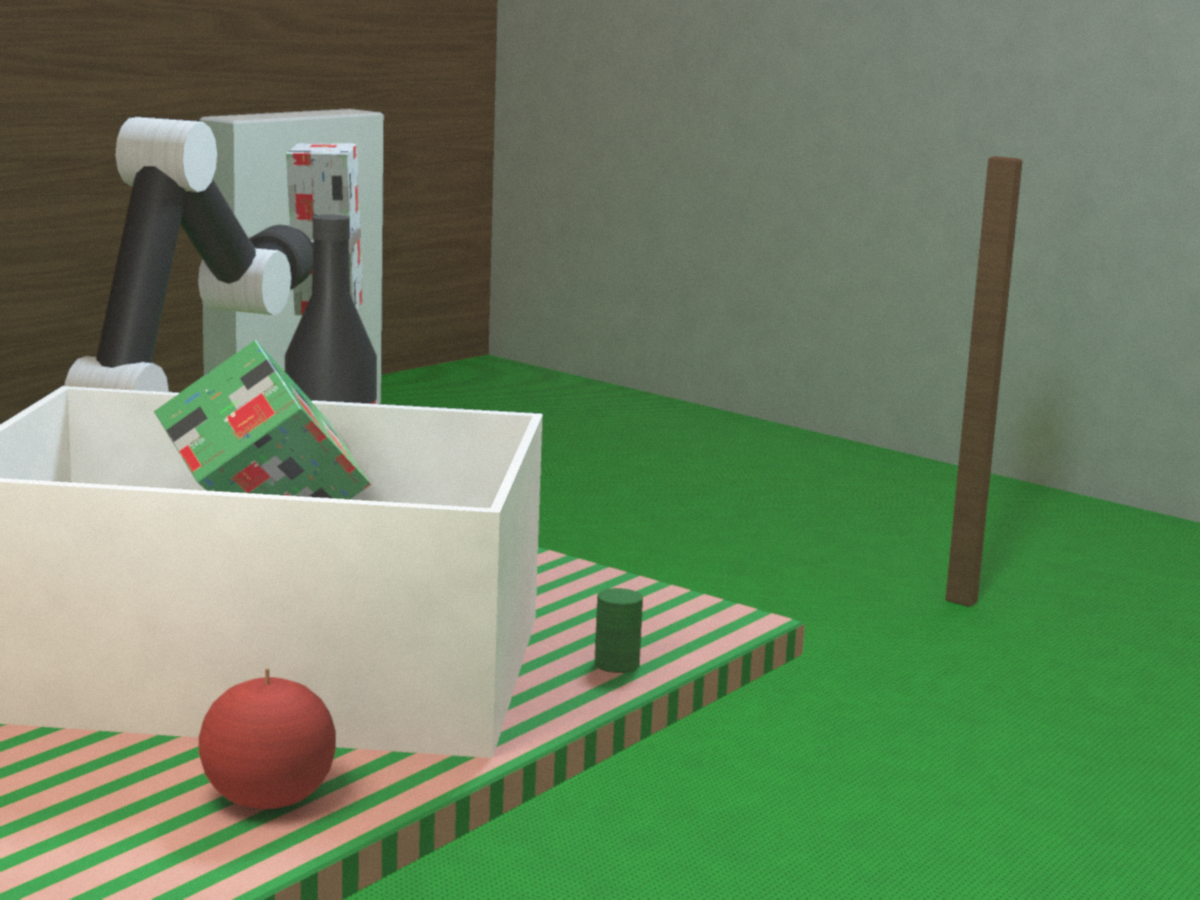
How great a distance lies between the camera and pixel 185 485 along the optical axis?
56.02 inches

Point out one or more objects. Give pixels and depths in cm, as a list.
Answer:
- box [258, 433]: 122.0 cm

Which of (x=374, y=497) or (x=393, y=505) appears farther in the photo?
(x=374, y=497)

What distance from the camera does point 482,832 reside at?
8.198ft

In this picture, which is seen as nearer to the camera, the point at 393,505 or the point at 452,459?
the point at 393,505

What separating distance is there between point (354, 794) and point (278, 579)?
148mm

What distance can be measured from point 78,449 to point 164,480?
72 mm

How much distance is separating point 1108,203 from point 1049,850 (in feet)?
6.605

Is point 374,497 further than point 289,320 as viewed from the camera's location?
No

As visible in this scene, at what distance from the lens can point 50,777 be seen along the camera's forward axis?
1133mm

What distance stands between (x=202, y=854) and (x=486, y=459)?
444 mm

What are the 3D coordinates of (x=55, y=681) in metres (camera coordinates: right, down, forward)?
(-0.362, 0.154, 1.196)

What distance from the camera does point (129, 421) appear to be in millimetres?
1413

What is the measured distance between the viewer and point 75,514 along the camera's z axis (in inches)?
45.84

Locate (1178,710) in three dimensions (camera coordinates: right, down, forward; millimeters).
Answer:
(973, 438, 3022)

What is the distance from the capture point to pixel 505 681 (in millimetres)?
1239

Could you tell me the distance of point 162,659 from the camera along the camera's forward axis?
118.6cm

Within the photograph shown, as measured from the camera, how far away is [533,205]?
5273 millimetres
